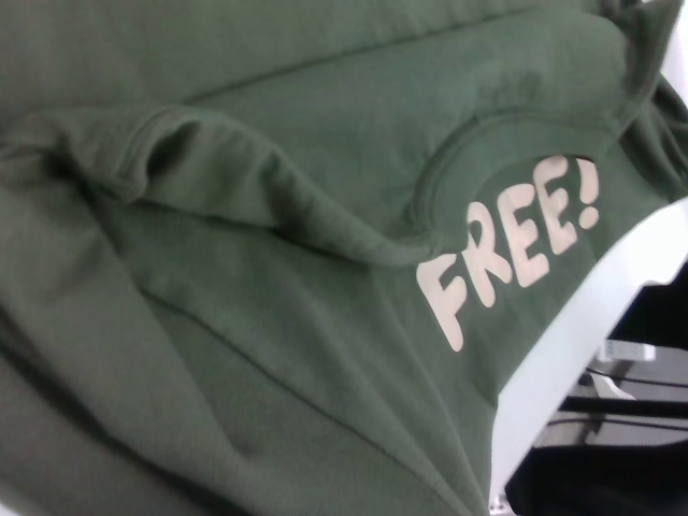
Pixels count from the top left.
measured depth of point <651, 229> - 47.5 cm
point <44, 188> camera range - 17.6 cm
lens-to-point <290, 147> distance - 23.3 cm
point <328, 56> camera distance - 25.7 cm
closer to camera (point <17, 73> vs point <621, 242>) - point <17, 73>
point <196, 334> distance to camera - 19.8 cm
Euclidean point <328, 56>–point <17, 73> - 11.9 cm
